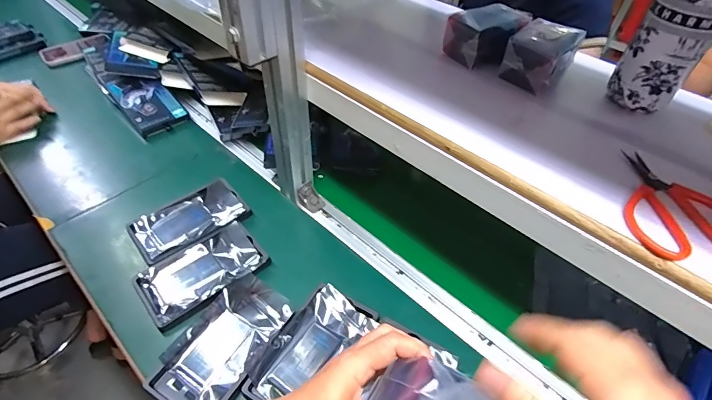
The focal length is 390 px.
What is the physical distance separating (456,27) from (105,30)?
883 millimetres

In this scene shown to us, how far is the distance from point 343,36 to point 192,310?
1.317 feet

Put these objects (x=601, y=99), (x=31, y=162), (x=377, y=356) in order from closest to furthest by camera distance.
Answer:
1. (x=377, y=356)
2. (x=601, y=99)
3. (x=31, y=162)

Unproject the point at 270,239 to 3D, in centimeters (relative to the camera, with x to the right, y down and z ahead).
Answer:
(-13.4, 6.1, 61.4)

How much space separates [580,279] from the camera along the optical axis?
20.90 inches

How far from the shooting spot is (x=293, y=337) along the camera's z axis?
18.69 inches

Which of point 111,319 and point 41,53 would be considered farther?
point 41,53

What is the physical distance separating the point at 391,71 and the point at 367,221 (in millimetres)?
275

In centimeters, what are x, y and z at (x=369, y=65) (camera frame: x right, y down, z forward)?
(1.8, -18.4, 54.0)

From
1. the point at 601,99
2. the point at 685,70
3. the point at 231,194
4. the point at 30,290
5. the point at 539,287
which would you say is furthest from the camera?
the point at 30,290

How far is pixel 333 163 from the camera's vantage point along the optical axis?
26.84 inches

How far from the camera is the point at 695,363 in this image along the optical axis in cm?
46.2

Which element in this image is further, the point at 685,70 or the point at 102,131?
the point at 102,131

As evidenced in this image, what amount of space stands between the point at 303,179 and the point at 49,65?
687 millimetres

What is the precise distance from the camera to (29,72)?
86.0cm

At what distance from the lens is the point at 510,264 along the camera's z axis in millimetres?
658

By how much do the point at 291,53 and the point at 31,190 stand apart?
0.494 metres

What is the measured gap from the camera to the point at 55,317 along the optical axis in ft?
3.705

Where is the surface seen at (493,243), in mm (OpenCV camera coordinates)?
(235, 74, 670)

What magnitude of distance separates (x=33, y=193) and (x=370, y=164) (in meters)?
0.541

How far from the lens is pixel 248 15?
15.71 inches

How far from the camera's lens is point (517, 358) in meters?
0.480

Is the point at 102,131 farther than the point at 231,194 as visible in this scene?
Yes
